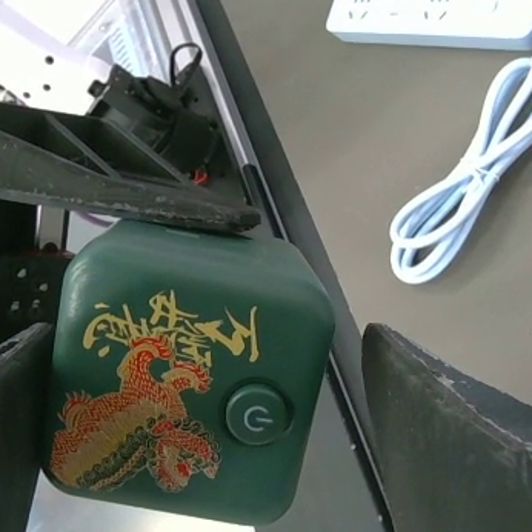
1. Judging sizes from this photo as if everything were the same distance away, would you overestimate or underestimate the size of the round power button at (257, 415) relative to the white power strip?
Overestimate
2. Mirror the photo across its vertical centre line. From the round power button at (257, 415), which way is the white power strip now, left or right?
Left
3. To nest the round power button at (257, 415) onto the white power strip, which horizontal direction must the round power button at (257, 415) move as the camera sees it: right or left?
Right
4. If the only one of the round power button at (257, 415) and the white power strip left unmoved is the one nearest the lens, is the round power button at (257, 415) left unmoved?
Yes
